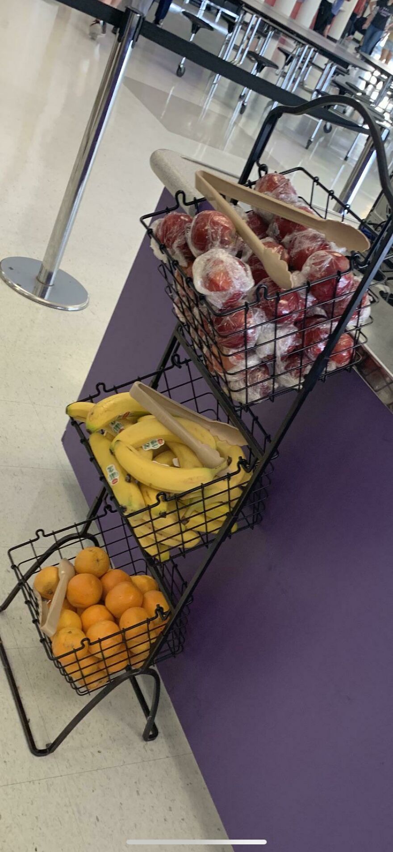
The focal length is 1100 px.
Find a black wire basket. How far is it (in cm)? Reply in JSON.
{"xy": [269, 316], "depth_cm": 161.4}
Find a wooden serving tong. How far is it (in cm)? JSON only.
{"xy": [173, 423], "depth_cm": 185.8}
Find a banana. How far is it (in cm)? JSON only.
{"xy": [161, 471], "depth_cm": 187.7}
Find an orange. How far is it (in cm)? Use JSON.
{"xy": [135, 629], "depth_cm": 202.8}
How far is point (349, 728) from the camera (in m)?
1.759
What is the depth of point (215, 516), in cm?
191.3
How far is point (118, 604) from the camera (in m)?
2.063
